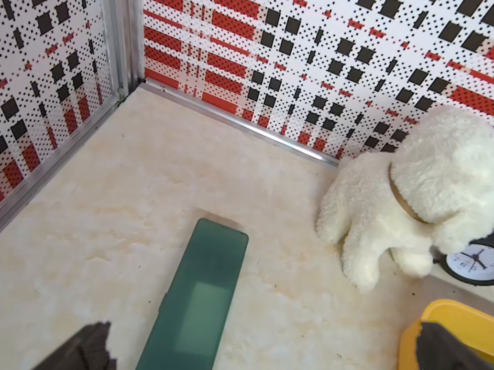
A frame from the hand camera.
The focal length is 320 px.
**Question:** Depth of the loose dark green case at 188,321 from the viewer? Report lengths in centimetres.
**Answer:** Somewhere near 33.1 cm.

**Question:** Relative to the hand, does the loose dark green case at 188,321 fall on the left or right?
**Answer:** The answer is left.

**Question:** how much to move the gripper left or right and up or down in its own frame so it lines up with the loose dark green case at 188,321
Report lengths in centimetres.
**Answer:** Move 7.3 cm to the left and 20.2 cm down.

